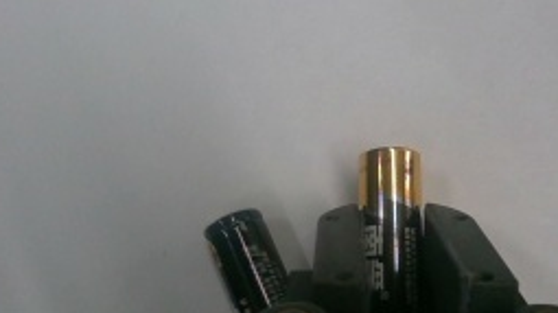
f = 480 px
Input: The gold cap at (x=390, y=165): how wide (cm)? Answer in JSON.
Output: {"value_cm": 1.2}
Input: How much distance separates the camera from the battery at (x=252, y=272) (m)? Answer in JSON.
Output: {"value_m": 0.104}
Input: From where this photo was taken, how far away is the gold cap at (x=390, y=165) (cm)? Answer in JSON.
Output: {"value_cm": 9.6}
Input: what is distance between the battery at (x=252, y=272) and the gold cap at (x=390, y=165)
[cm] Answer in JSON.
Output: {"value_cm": 3.8}
